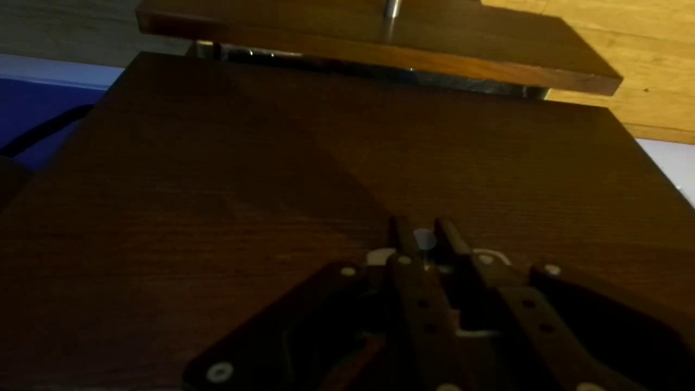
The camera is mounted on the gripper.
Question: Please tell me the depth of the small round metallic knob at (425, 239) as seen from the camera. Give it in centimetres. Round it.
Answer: about 16 cm

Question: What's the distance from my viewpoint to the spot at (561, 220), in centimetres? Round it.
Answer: about 21 cm

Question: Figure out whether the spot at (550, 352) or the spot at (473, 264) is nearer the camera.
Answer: the spot at (550, 352)

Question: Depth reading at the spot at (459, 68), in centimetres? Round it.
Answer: about 29 cm

